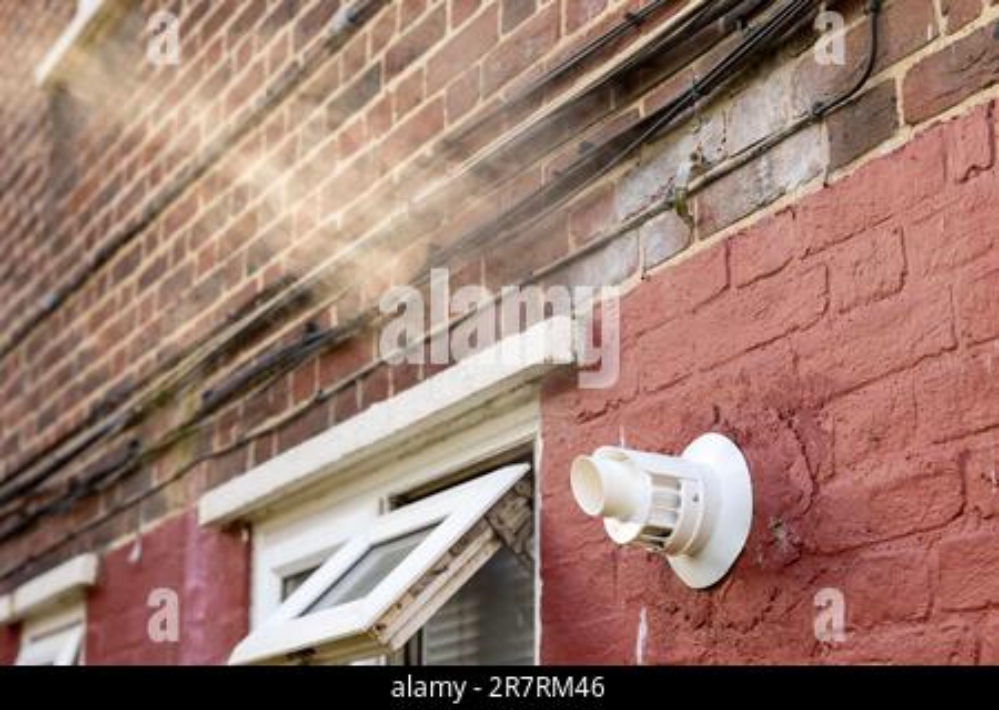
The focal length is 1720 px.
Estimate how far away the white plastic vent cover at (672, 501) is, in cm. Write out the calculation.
Opposite edges: (571, 492), (753, 492)
True size ≈ 29.6 cm
Size in pixels = 753 - 571 = 182 px
Distance = focal length * true size / size in pixels = 1720 * 29.6 / 182 = 279.7 cm
